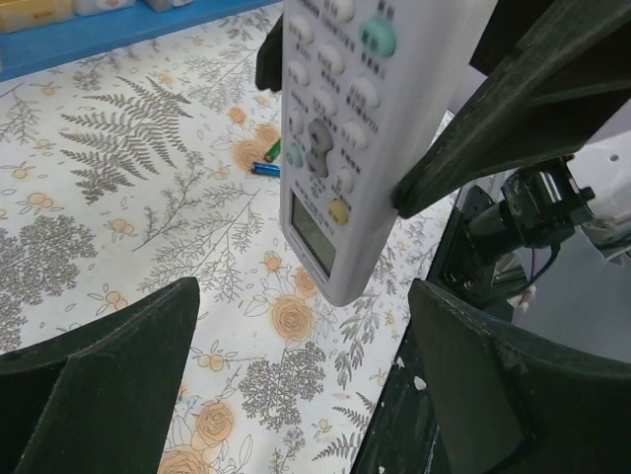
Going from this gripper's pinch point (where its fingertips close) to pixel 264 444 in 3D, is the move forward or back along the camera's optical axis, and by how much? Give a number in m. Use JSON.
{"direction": "forward", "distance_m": 0.139}

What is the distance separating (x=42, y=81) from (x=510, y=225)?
1.643 feet

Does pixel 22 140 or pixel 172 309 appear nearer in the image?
pixel 172 309

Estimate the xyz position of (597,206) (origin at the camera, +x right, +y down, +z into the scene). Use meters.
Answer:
(0.298, -0.035, 0.392)

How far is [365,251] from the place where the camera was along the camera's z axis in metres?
0.119

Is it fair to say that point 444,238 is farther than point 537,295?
No

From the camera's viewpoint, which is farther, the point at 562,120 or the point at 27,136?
the point at 27,136

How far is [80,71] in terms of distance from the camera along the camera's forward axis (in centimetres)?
35.4

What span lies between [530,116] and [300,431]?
27.9cm

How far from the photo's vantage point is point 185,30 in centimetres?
44.2

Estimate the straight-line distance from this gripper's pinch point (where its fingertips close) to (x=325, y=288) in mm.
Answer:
9

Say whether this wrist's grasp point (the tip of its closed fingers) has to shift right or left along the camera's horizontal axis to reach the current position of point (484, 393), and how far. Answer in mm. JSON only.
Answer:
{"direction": "right", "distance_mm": 41}

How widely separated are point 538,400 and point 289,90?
0.301ft

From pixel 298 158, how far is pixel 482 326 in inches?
2.80

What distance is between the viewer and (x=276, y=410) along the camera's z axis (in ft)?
0.996

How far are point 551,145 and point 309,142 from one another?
7.5 centimetres

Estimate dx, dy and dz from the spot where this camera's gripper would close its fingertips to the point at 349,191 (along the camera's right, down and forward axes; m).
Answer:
(0.012, -0.031, -0.047)

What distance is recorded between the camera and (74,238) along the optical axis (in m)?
0.290

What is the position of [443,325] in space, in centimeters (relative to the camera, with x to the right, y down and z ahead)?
(3.9, 2.5, 11.2)

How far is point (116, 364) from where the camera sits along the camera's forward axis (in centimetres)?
8.7

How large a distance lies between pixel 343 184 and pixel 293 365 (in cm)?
25.4

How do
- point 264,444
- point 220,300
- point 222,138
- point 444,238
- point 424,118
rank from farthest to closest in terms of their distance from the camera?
point 444,238 > point 222,138 > point 220,300 > point 264,444 > point 424,118

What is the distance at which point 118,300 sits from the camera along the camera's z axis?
11.24 inches

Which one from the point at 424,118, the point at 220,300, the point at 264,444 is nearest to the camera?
the point at 424,118

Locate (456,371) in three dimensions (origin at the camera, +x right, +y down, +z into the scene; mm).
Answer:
(40, 35, 103)

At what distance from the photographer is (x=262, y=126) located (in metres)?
0.432

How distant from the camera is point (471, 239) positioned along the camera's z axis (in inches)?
19.74
